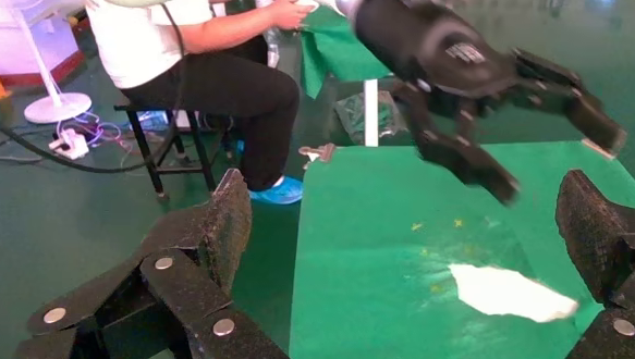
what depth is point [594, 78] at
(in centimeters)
246.4 centimeters

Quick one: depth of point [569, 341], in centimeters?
55.5 centimeters

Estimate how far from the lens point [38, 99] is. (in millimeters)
2850 millimeters

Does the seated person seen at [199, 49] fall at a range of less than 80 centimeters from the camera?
nope

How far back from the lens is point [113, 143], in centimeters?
243.6 centimeters

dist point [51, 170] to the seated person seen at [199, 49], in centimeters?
133.2 centimeters

